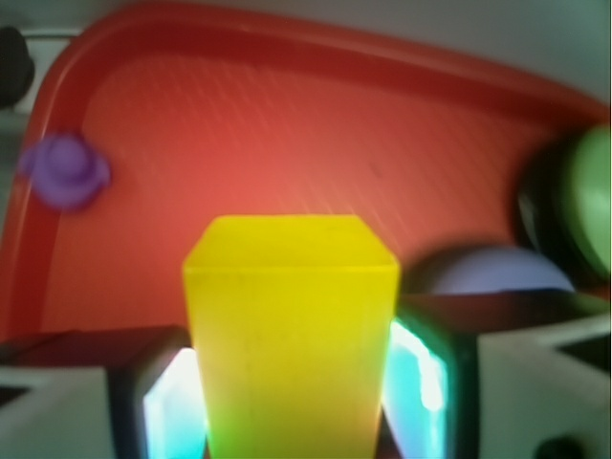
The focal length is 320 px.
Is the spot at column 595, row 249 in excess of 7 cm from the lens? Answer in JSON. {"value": true}
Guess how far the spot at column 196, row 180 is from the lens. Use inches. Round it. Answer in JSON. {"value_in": 6}
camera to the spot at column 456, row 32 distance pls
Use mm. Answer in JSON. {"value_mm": 155}
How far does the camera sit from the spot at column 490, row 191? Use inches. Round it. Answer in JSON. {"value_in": 6}
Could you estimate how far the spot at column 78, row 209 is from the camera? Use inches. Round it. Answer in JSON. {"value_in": 6}
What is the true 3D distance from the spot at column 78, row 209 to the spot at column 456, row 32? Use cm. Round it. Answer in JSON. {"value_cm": 21}
